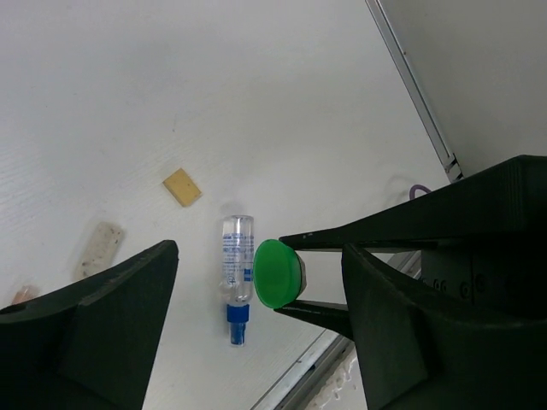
**Question:** Is the separation between the surface at (212,388) and the camera under 0.2 meters? Write 1 for yes and 0 for no.
**Answer:** 0

**Question:** Let me know the depth of the surface at (477,61).
**Answer:** 0.560 meters.

**Question:** Determine whether the surface at (156,35) is positioned at a distance of less than 0.6 meters from the camera. Write 1 for yes and 0 for no.
**Answer:** 1

**Question:** Which would the camera see as farther away: the surface at (365,313) or the surface at (192,179)?
**Answer:** The surface at (192,179).

**Question:** is the surface at (396,39) further away than 0.4 meters from cam
Write 1 for yes and 0 for no.
**Answer:** 1

**Question:** Please report the distance between the lens and the surface at (130,198).
**Answer:** 0.311 meters.

**Question:** Between the surface at (477,61) and the surface at (212,388), what's the distance?
**Answer:** 0.637 meters.

